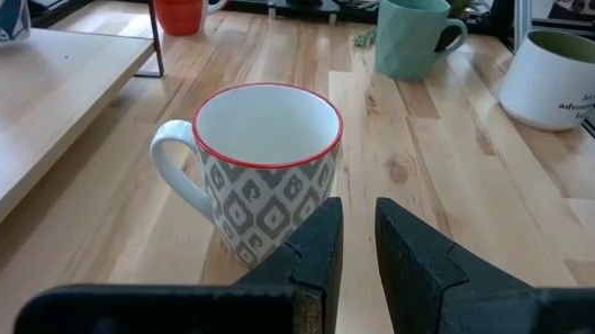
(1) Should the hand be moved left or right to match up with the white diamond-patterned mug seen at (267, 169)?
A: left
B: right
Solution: A
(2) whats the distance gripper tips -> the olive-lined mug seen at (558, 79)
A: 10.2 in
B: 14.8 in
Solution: B
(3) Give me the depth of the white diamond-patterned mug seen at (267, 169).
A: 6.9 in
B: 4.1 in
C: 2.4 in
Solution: A
